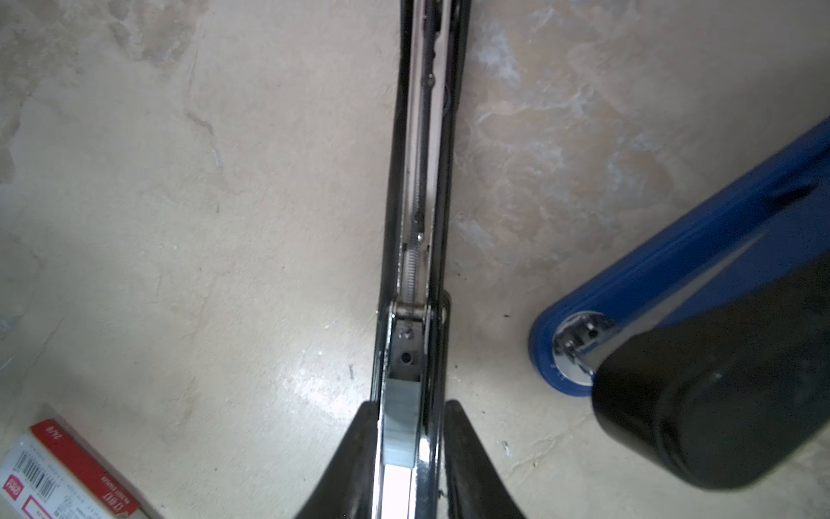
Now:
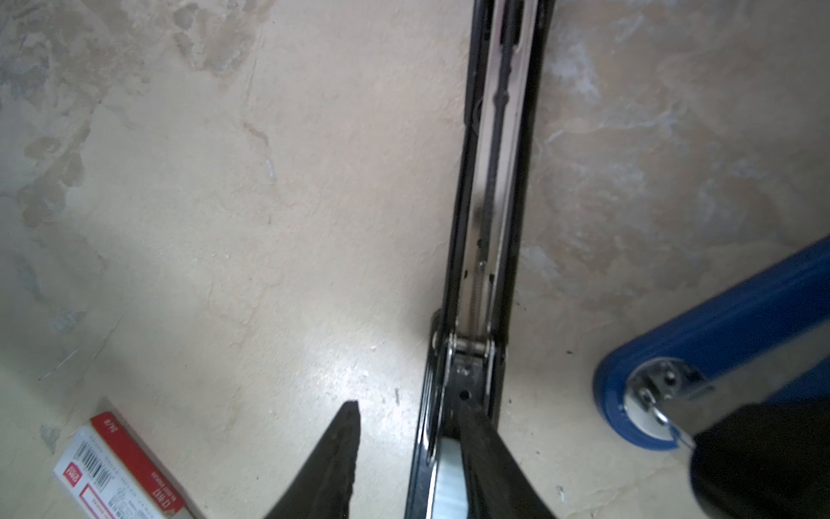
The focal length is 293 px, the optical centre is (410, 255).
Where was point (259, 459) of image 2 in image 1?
[216, 450]
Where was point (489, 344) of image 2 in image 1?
[426, 308]
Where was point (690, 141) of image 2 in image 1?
[598, 119]
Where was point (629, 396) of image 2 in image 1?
[557, 350]
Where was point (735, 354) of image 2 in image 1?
[641, 303]
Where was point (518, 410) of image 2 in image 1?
[463, 374]
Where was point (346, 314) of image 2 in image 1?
[299, 296]
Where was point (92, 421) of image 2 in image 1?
[32, 429]
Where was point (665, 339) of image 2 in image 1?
[584, 295]
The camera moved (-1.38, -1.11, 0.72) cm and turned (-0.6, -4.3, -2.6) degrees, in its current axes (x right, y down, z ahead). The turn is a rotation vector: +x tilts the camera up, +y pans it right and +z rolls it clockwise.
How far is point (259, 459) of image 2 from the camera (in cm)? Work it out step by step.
Same point in image 1: (216, 450)
Lens distortion: small, but non-square pixels can throw off triangulation
Depth by eye: about 15.1 cm
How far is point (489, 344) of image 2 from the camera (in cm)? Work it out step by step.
Same point in image 1: (426, 308)
Lens distortion: small
With the camera's turn undone = (426, 308) rotated by (0.6, 4.3, 2.6) degrees = (446, 306)
Disparity in x = 446 - 489 = -43 px
Pixels from centre = 446 - 410 = 36 px
Depth = (focal length * move right - pixels from centre * move ahead) / disparity = (293 * (-1.38) - 36 * 0.72) / (-43) = (-404.34 - 25.92) / (-43) = -430.26 / (-43) = 10.0 cm
